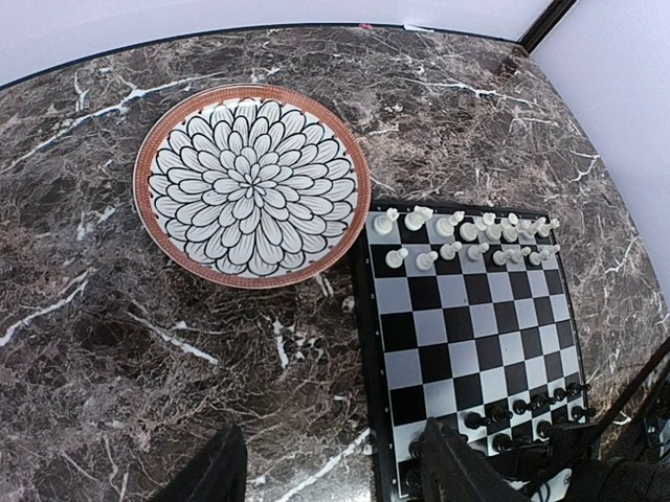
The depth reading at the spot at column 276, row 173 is 329 millimetres.
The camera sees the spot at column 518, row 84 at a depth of 541 millimetres.
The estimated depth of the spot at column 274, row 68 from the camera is 391 millimetres.
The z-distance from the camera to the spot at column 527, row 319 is 338 millimetres.
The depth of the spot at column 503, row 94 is 507 millimetres.
